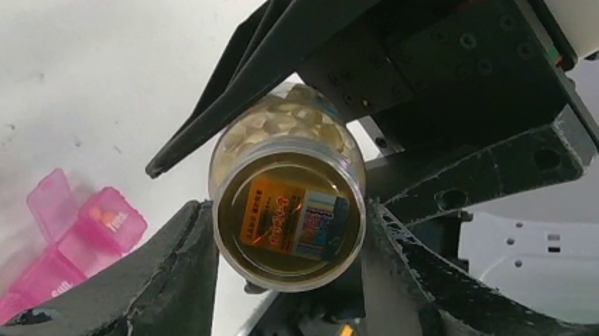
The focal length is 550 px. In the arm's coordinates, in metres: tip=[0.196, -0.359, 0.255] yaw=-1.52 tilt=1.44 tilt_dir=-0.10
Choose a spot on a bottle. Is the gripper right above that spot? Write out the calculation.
Bottle: pixel (285, 165)
Spot straight below the gripper: (291, 212)
Offset right in the image ≈ -0.014 m
Offset up in the image ≈ 0.006 m
Image right, in the arm's axes = (cos(yaw), sin(yaw)) = (cos(-1.52), sin(-1.52)) = (0.051, -0.999)
Image up, in the arm's axes = (-sin(yaw), cos(yaw)) = (0.999, 0.051)
Move = offset right × image right + offset up × image up = -0.014 × (0.051, -0.999) + 0.006 × (0.999, 0.051) = (0.005, 0.014) m
Goal = tip + move = (0.196, -0.359) + (0.005, 0.014) = (0.201, -0.345) m
Length of the move = √(0.005² + 0.014²) = 0.015 m
Lined up (within 0.02 m)? 0.015 < 0.02, so yes
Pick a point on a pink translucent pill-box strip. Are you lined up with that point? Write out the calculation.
Pink translucent pill-box strip: pixel (90, 234)
Spot straight below the gripper: (291, 212)
Offset right in the image ≈ 0.050 m (as if seen from straight overhead; perspective puts the point's pixel left of the landing spot)
Offset up in the image ≈ 0.053 m (as if seen from straight overhead; perspective puts the point's pixel below the landing spot)
Image right, in the arm's axes = (cos(yaw), sin(yaw)) = (cos(-1.52), sin(-1.52)) = (0.051, -0.999)
Image up, in the arm's axes = (-sin(yaw), cos(yaw)) = (0.999, 0.051)
Move = offset right × image right + offset up × image up = 0.050 × (0.051, -0.999) + 0.053 × (0.999, 0.051) = (0.055, -0.047) m
Goal = tip + move = (0.196, -0.359) + (0.055, -0.047) = (0.251, -0.406) m
Length of the move = √(0.055² + (-0.047)²) = 0.072 m
Lined up (within 0.02 m)? 0.072 ≥ 0.02, so no
